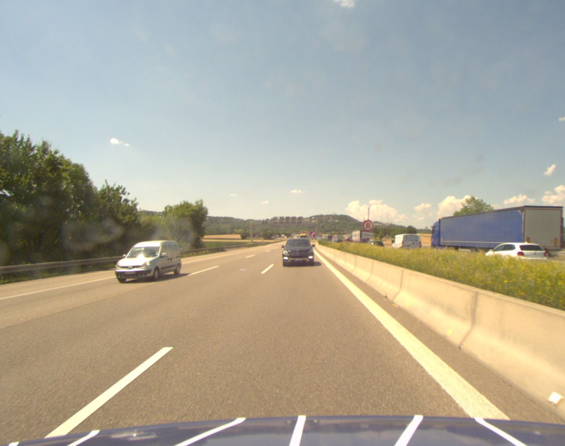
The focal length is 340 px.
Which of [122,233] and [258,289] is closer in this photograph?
[258,289]

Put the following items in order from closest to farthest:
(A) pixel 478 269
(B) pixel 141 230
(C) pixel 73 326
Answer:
(A) pixel 478 269 → (C) pixel 73 326 → (B) pixel 141 230

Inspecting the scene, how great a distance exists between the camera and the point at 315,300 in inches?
365

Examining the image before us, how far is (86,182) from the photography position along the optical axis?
29795 millimetres

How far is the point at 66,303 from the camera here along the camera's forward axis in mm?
10530

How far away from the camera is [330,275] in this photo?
15.3 m

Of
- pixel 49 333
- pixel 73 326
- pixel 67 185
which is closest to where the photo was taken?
pixel 49 333

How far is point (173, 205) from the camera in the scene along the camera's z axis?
67.9 metres

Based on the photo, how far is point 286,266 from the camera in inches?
818

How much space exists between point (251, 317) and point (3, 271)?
15088 mm

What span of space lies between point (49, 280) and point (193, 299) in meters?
11.6

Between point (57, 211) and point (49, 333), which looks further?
point (57, 211)

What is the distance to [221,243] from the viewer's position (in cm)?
6350

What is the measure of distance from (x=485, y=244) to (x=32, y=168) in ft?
106

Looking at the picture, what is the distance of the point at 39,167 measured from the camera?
908 inches

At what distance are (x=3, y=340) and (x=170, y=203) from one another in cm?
6274

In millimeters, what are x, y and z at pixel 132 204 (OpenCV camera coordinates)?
(-16302, -1940, 39138)

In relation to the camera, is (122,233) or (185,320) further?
(122,233)

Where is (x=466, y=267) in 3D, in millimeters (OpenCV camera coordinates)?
(3909, 953, 7006)

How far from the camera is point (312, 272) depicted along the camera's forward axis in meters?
17.4

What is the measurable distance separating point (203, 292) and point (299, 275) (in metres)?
5.73

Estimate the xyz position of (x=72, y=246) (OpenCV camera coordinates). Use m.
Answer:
(-15.22, 1.78, 26.07)

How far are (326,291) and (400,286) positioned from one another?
3503 mm
